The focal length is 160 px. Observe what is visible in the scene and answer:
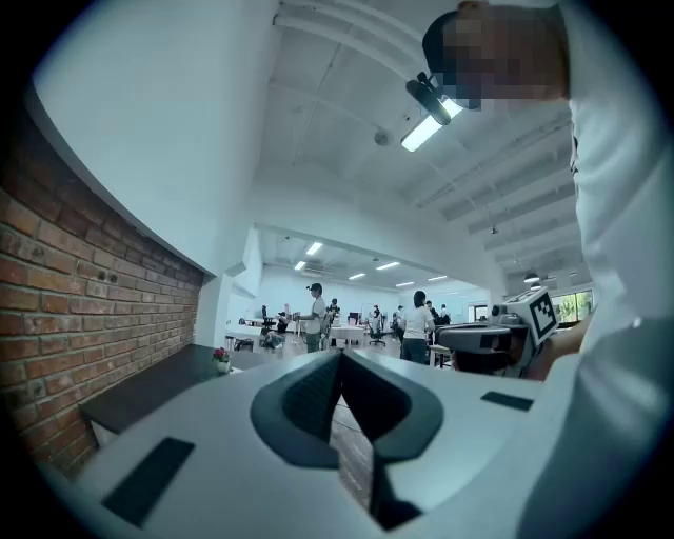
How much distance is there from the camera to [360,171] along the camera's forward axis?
2.217 m

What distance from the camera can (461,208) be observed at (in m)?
2.896

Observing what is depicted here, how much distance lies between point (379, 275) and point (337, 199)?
3177 millimetres

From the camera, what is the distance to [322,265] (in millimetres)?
5081

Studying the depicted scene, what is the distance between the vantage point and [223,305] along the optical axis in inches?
58.22

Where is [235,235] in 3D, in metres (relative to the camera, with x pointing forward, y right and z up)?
(1.472, -1.048, 0.380)

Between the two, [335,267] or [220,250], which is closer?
[220,250]

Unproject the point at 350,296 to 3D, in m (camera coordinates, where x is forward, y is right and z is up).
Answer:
(4.973, 0.427, -0.777)

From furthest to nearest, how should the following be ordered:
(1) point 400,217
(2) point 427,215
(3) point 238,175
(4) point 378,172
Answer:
(2) point 427,215 → (1) point 400,217 → (4) point 378,172 → (3) point 238,175

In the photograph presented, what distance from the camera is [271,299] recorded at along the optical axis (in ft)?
16.029

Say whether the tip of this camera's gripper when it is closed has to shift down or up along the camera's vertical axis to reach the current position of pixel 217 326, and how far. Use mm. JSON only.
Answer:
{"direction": "down", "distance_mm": 493}

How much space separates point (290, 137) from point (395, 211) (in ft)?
6.774

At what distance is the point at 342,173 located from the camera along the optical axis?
227.9 centimetres

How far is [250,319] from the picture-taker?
416.1 cm

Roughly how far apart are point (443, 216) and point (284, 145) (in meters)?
3.780

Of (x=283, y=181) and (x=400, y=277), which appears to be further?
(x=400, y=277)

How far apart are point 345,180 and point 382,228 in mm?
983

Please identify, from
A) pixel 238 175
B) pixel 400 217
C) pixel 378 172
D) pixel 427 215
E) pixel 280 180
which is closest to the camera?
pixel 238 175

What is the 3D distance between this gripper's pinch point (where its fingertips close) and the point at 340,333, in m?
4.643

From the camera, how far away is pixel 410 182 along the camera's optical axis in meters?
2.369

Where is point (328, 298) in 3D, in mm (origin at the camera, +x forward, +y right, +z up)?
(4844, -262, -822)

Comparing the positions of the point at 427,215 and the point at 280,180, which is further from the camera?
the point at 427,215

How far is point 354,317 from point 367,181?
3.768 meters

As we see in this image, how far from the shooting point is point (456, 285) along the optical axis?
4.481 m

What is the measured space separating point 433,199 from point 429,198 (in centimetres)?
8.6

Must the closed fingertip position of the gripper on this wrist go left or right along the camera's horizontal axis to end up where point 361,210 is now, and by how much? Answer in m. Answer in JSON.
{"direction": "right", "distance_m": 0.383}

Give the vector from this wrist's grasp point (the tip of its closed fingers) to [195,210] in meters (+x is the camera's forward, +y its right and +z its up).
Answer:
(0.605, -0.831, 0.415)
